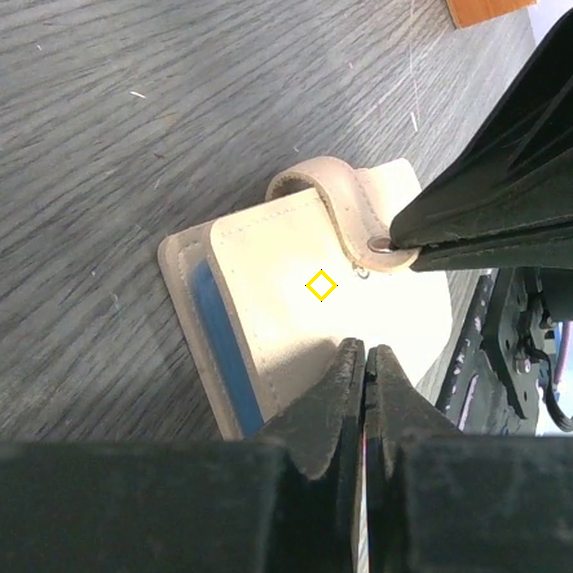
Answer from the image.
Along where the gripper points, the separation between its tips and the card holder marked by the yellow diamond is 1 cm.
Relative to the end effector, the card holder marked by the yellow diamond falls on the left.
